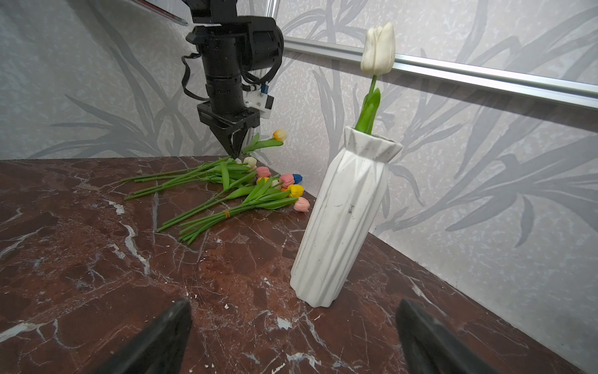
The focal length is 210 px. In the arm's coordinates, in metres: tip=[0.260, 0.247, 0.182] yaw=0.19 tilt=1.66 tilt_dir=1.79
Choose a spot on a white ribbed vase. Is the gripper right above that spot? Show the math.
White ribbed vase: at (353, 184)
Spot straight below the gripper: below the image
Error right in the image ~ 0.075 m
Error up in the image ~ 0.160 m
Image right, in the arm's axes = (cos(yaw), sin(yaw)) = (cos(0.19), sin(0.19)) = (0.982, 0.189)
Image up, in the arm's axes = (-sin(yaw), cos(yaw)) = (-0.189, 0.982)
Move = error right * image right + error up * image up = 0.075 * (0.982, 0.189) + 0.160 * (-0.189, 0.982) = (0.043, 0.171) m
New position = tip + move = (0.260, 0.247) + (0.043, 0.171) = (0.303, 0.418) m
Distance to move = sqrt(0.043**2 + 0.171**2) = 0.176 m
Lined up (within 0.02 m)? 0.176 >= 0.02, so no
